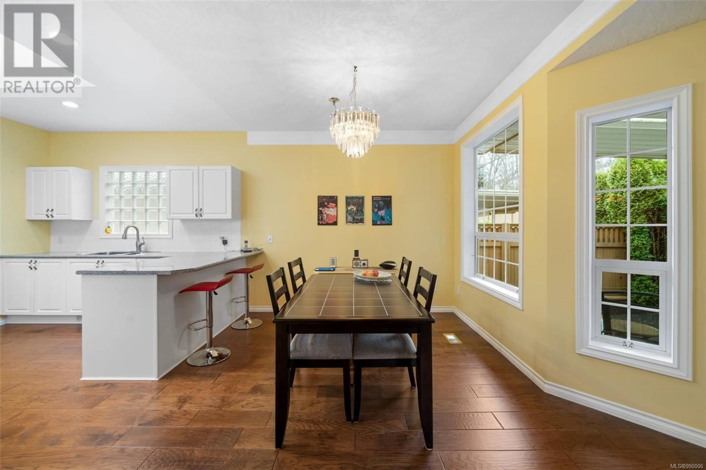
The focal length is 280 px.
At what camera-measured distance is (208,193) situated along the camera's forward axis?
389 centimetres

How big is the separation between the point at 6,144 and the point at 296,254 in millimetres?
4026

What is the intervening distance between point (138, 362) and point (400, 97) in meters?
3.56

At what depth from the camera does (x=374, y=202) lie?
419 centimetres

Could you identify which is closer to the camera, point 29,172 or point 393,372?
point 393,372

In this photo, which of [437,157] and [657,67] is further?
[437,157]

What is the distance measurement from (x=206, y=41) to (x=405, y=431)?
10.2 feet

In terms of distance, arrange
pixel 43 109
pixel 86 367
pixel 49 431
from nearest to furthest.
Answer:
pixel 49 431, pixel 86 367, pixel 43 109

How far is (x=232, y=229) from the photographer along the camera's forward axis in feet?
13.8

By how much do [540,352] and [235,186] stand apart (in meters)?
3.99

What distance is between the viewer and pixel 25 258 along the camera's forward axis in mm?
3533

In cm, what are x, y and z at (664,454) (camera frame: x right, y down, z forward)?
(174, 123, 156)

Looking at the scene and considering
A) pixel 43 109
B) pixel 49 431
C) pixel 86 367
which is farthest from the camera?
pixel 43 109

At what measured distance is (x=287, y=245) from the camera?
166 inches

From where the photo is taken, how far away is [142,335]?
2328mm

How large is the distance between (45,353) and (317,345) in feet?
10.1

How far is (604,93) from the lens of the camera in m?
1.93

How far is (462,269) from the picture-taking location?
3.93 meters

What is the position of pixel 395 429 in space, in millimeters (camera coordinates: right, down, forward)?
(267, 1226, 1758)

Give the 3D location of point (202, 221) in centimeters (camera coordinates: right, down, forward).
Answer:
(-226, -20, 420)

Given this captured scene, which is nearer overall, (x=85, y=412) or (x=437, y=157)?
(x=85, y=412)

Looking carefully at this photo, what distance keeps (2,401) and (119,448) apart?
1288mm

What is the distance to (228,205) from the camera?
12.7 ft
